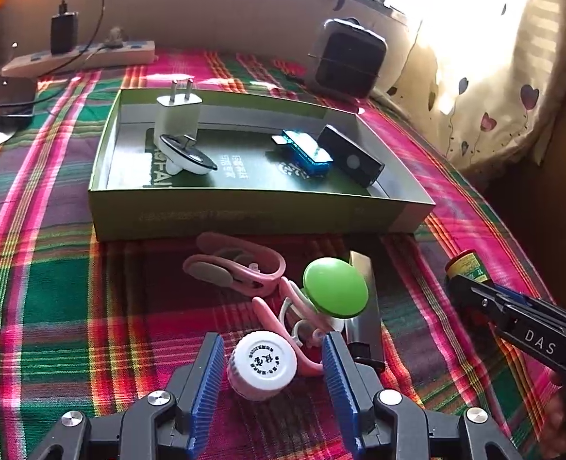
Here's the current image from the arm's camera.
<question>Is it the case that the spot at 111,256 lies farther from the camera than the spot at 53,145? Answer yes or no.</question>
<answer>No.</answer>
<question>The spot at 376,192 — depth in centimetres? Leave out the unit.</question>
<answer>26.8</answer>
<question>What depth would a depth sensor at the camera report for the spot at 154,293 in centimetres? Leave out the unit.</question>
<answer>13.5</answer>
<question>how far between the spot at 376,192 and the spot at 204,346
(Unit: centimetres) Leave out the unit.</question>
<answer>21.8</answer>
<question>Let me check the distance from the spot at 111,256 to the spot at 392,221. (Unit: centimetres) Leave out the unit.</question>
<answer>19.3</answer>
